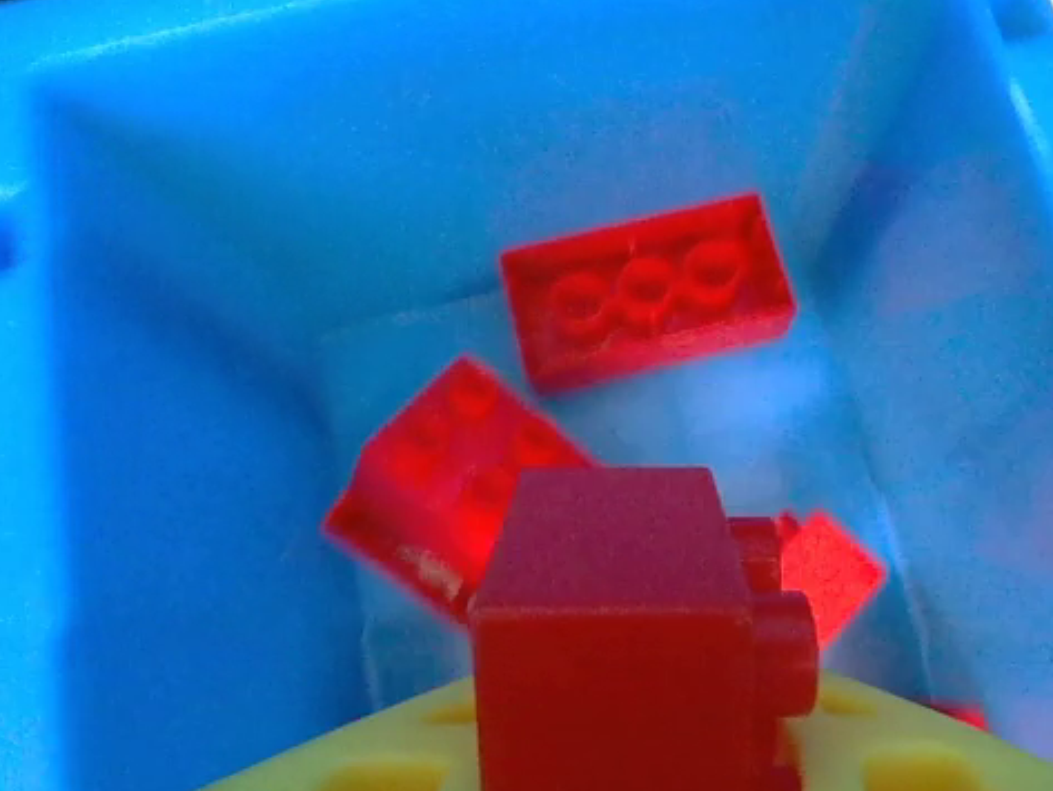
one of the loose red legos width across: 3.5 cm
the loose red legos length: 6.3 cm
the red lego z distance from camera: 5.5 cm
